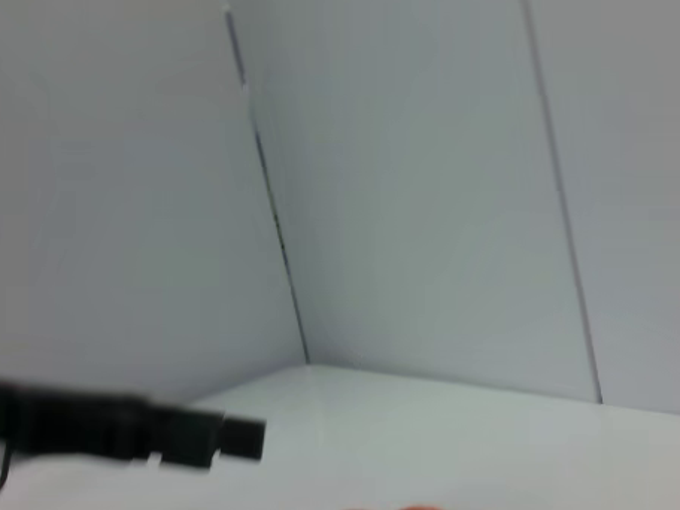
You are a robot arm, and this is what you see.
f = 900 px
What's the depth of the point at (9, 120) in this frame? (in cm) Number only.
88.7
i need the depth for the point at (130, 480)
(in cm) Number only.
75.4
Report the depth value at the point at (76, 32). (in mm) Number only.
924
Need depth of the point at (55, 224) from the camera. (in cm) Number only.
90.9
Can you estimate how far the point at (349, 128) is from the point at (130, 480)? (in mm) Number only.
378
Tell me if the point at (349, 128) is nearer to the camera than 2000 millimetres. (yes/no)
yes
